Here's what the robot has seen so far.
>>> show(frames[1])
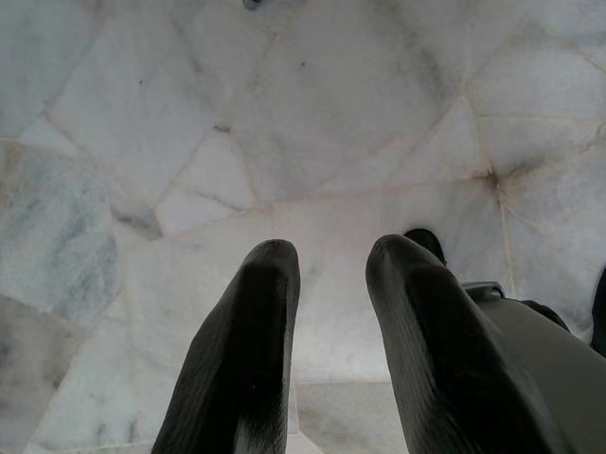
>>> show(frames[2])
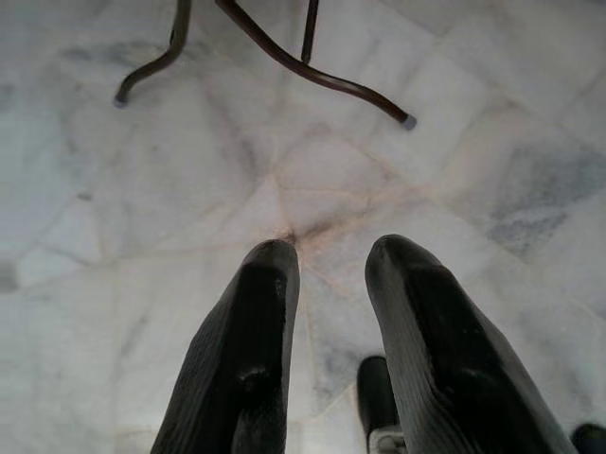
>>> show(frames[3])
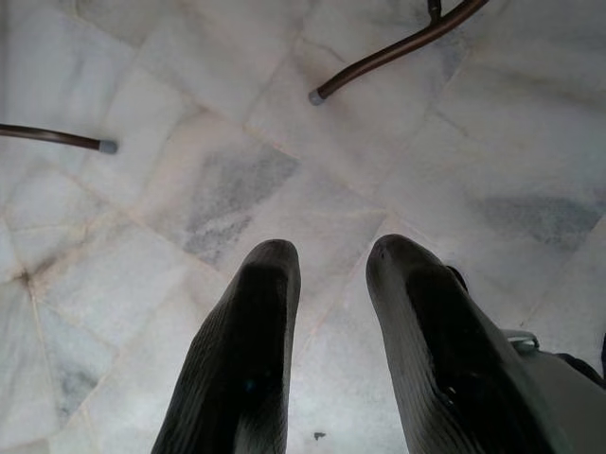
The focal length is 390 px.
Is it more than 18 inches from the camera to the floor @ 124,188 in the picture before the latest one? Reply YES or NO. YES
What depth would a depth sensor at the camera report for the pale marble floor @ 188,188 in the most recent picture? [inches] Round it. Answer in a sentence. In camera coordinates, the pale marble floor @ 188,188 in the most recent picture has a depth of 29 inches.
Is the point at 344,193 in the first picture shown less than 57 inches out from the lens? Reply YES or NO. YES
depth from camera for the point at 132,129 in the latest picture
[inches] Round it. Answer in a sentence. The z-distance from the camera to the point at 132,129 in the latest picture is 31 inches.
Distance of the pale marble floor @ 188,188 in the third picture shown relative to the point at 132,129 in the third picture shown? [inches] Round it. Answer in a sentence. The straight-line distance between the point at 132,129 in the third picture shown and the pale marble floor @ 188,188 in the third picture shown is 7 inches.
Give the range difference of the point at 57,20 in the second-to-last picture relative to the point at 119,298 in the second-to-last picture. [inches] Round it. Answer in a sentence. Subtracting the depth of the point at 119,298 in the second-to-last picture from that of the point at 57,20 in the second-to-last picture gives 8 inches.
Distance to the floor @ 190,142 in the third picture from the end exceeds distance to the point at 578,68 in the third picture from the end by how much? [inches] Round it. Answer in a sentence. The floor @ 190,142 in the third picture from the end sits deeper in the scene than the point at 578,68 in the third picture from the end, by 5 inches.
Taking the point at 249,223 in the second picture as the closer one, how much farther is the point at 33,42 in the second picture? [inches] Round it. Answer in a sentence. From the camera, the point at 33,42 in the second picture is more distant than the point at 249,223 in the second picture by 8 inches.
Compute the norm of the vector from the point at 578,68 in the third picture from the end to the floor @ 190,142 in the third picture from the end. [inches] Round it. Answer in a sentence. A straight line from the point at 578,68 in the third picture from the end to the floor @ 190,142 in the third picture from the end would be 26 inches long.
